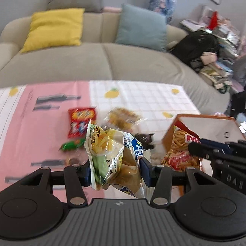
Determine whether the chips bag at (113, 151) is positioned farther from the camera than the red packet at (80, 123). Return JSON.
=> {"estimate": false}
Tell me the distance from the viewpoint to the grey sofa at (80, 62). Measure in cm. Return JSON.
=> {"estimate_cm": 68.2}
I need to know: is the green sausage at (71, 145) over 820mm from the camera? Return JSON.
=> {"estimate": false}
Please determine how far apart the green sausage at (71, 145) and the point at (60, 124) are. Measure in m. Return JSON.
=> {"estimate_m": 0.101}
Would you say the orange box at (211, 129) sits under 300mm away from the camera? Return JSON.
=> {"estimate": false}
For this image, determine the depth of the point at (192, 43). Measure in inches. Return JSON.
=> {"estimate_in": 37.0}
